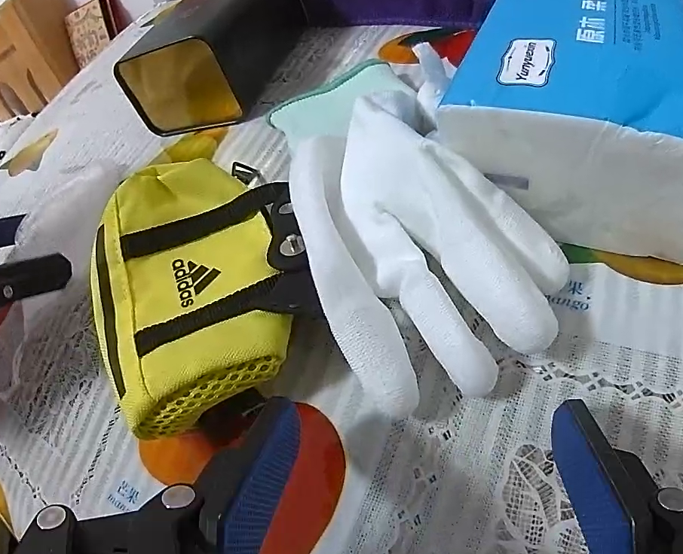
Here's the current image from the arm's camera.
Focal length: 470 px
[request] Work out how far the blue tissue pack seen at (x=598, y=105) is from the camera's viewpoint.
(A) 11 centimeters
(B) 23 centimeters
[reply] (A) 11 centimeters
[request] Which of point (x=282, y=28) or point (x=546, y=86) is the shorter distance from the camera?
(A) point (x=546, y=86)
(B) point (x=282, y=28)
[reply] (A) point (x=546, y=86)
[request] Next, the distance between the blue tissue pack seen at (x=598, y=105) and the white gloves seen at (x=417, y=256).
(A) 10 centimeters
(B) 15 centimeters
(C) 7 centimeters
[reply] (C) 7 centimeters
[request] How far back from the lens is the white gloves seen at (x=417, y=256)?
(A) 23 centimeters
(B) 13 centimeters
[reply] (B) 13 centimeters
